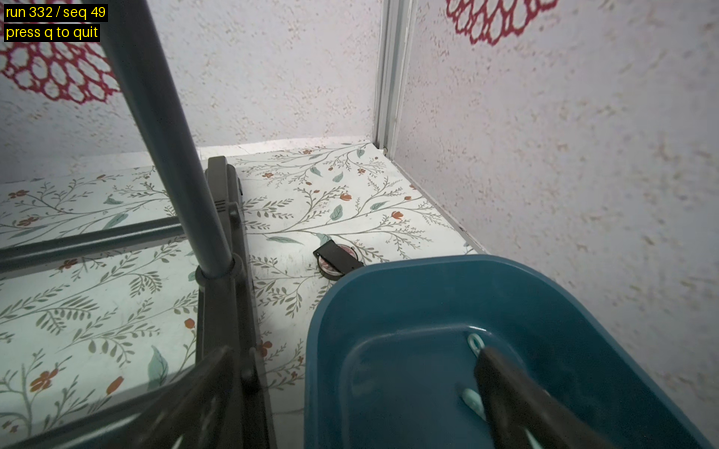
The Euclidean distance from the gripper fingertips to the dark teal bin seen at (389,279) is 8.0 cm.
